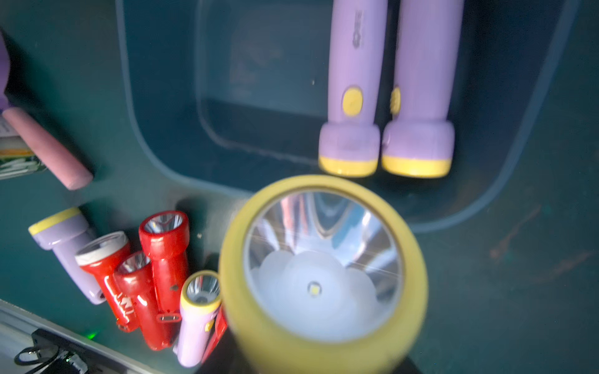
Question: 200 mm forward along the gripper axis — would that still leave it short of the red flashlight @ (165, 227)? Return a boolean.
Answer: False

Question: sideways offset the red flashlight @ (165, 227) vs gripper
Answer: 148 mm to the left, more or less.

